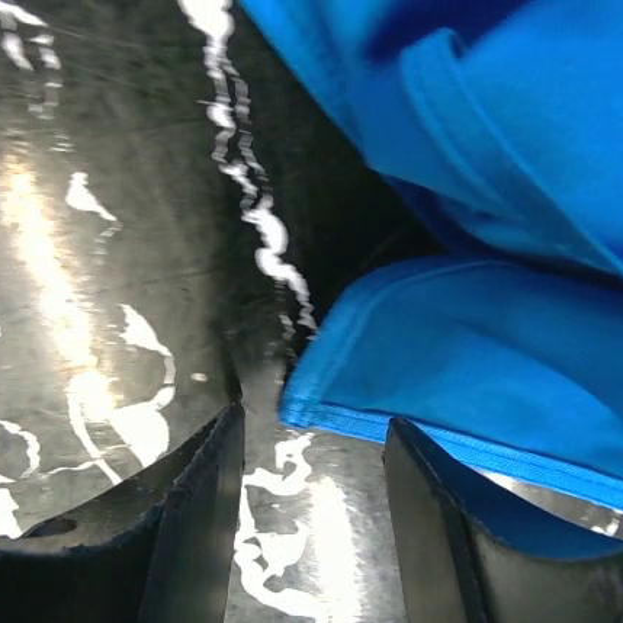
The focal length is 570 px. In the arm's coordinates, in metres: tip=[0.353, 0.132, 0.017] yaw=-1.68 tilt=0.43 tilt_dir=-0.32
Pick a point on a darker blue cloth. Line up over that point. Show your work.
Darker blue cloth: at (578, 138)
Going straight down, the gripper lands at: (306, 418)
Error right in the picture: about 0.036 m
Error up in the picture: about 0.074 m
Picture right, in the arm's axes = (cos(yaw), sin(yaw)) = (cos(-1.68), sin(-1.68)) = (-0.109, -0.994)
Picture up, in the arm's axes = (-sin(yaw), cos(yaw)) = (0.994, -0.109)
Move = error right * picture right + error up * picture up = 0.036 * (-0.109, -0.994) + 0.074 * (0.994, -0.109) = (0.070, -0.044) m
New position = tip + move = (0.353, 0.132) + (0.070, -0.044) = (0.423, 0.088) m
Distance to move = sqrt(0.070^2 + (-0.044)^2) = 0.083 m
Lined up to begin with (within 0.02 m)? 0.083 >= 0.02, so no
